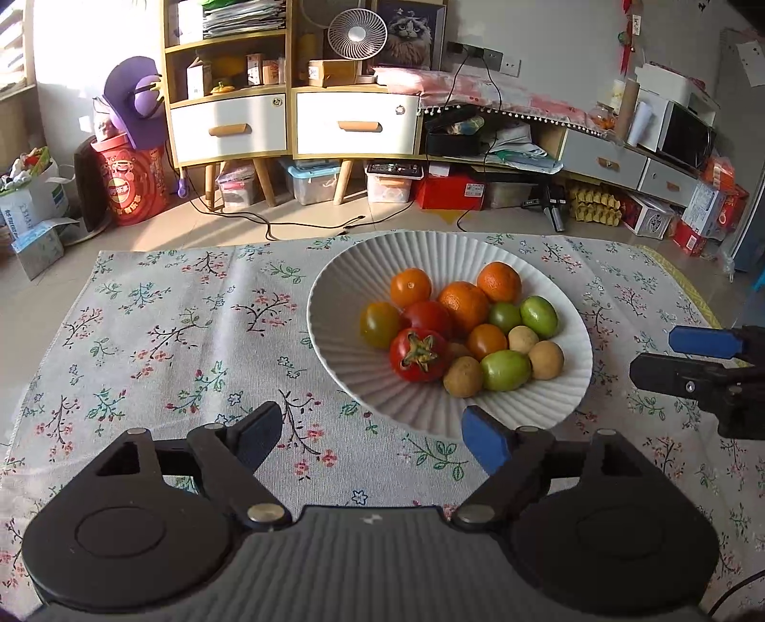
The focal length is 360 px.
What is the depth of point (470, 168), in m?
1.07
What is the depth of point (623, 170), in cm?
104.5
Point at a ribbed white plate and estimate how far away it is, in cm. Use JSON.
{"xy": [357, 279], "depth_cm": 27.1}
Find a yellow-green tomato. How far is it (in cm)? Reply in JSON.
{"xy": [381, 318], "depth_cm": 23.0}
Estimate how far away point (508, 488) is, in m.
0.07
